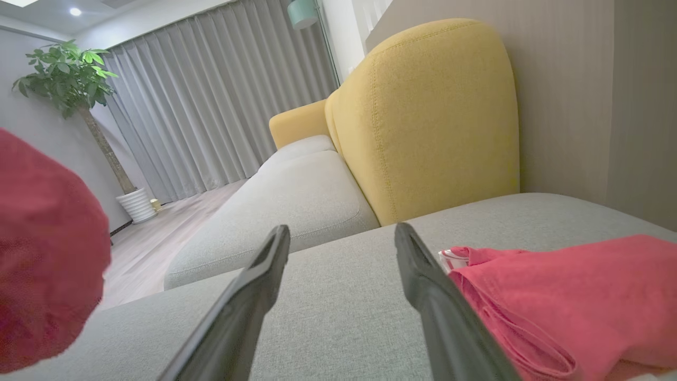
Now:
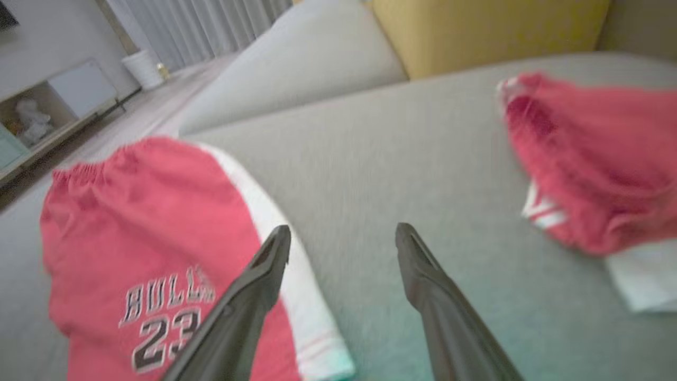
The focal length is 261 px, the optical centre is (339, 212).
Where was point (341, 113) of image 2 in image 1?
[321, 273]
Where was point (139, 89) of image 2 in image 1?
[130, 221]
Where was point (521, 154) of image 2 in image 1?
hidden
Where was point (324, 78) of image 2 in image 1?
[305, 225]
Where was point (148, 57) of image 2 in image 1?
[144, 194]
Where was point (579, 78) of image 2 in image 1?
[511, 230]
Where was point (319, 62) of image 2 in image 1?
[300, 210]
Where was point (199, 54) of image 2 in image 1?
[192, 189]
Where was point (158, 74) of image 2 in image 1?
[151, 208]
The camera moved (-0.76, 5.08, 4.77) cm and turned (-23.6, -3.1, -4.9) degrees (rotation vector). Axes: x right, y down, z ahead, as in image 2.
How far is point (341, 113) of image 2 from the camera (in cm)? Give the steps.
Match in image 1: (321, 273)
Lens distortion: small
Without the rotation = (321, 273) rotated by (23.6, 3.1, 4.9) degrees = (335, 163)
Parallax in y = 163 − 113 = 50 px
Pixels from centre = 163 − 212 = -49 px
Depth = (focal length × move down − pixels from centre × move ahead) / parallax = (261 × 5.08 − (-49) × 4.77) / 50 = (1325.88 − (-233.73)) / 50 = 1559.61 / 50 = 31.2 cm
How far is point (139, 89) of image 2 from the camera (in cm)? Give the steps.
Match in image 1: (130, 221)
Lens distortion: small
Without the rotation = (130, 221) rotated by (23.6, 3.1, 4.9) degrees = (140, 92)
Parallax in y = 92 − 89 = 3 px, too small to triangulate
Estimated depth ≈ 291.5 cm
